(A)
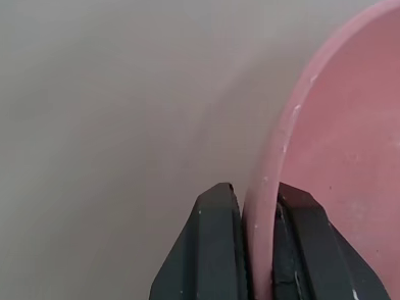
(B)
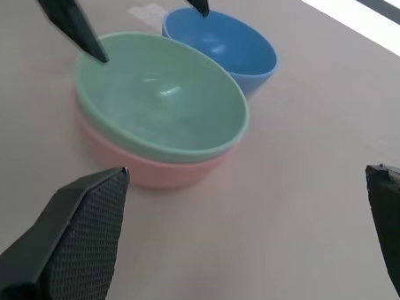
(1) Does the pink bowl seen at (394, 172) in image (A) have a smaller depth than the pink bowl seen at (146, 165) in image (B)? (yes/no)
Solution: yes
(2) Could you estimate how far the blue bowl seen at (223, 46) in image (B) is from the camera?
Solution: 0.425 meters
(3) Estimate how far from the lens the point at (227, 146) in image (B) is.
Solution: 0.248 meters
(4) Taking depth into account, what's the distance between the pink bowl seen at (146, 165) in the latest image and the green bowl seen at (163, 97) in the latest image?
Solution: 0.100 meters
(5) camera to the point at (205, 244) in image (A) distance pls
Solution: 0.065 meters
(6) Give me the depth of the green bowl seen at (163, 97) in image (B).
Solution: 0.324 meters
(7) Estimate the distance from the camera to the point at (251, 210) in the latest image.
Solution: 0.303 meters
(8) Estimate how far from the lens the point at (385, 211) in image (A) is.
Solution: 0.122 meters
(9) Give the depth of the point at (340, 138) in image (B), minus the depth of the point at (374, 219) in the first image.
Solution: 0.303 meters
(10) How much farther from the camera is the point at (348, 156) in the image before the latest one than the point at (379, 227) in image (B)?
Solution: 0.028 meters
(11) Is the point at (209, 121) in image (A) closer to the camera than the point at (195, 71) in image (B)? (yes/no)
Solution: yes
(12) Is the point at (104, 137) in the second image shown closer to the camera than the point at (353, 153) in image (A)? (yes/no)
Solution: no
